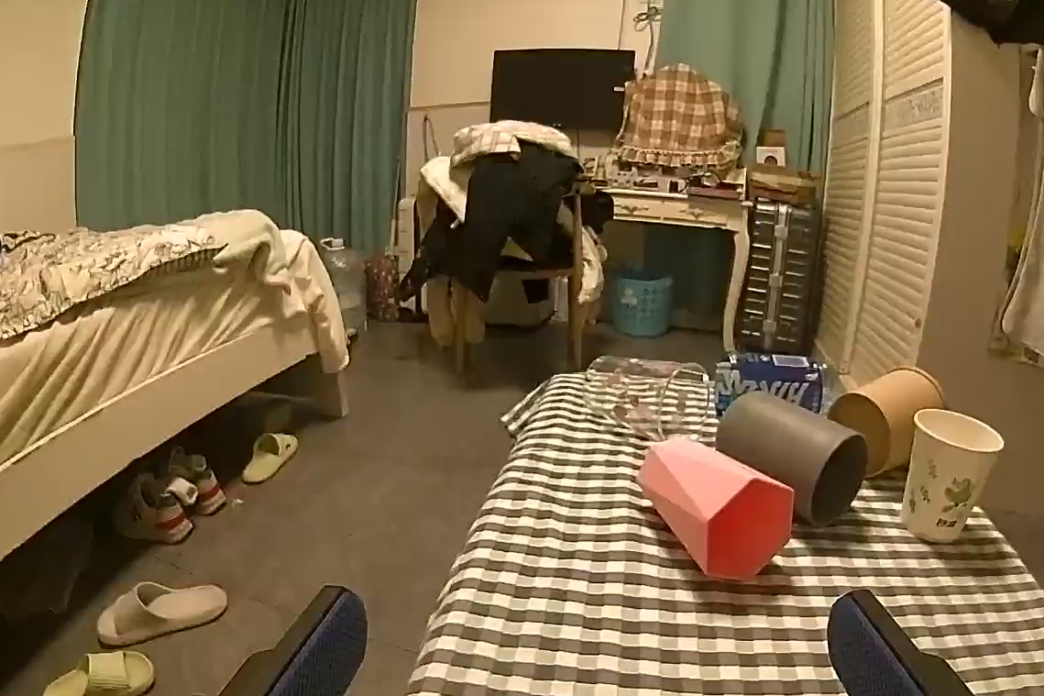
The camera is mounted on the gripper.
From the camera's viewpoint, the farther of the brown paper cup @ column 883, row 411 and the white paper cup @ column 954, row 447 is the brown paper cup.
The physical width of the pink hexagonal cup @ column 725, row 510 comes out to 0.06m.
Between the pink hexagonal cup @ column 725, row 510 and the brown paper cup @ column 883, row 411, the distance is 0.20m.
